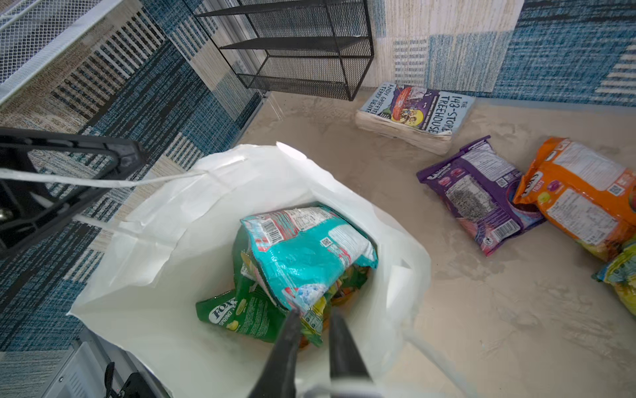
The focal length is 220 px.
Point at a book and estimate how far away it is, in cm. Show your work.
Location: (418, 115)
Edge pixels: (370, 96), (459, 127)
Apparent span = sqrt((459 - 370)^2 + (127 - 96)^2) = 94 px
True span ≈ 19.5 cm
Depth = focal length * true span / apparent span = 220 * 19.5 / 94 = 45.6 cm
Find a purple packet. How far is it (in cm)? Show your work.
Location: (473, 180)
Edge pixels: (452, 214), (520, 172)
Apparent span = sqrt((520 - 452)^2 + (214 - 172)^2) = 80 px
True span ≈ 11.8 cm
Depth = focal length * true span / apparent span = 220 * 11.8 / 80 = 32.5 cm
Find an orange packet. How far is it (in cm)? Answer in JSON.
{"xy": [579, 187], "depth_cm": 30.0}
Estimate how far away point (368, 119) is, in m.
0.479
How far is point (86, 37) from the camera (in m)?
0.421
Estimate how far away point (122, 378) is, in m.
0.434
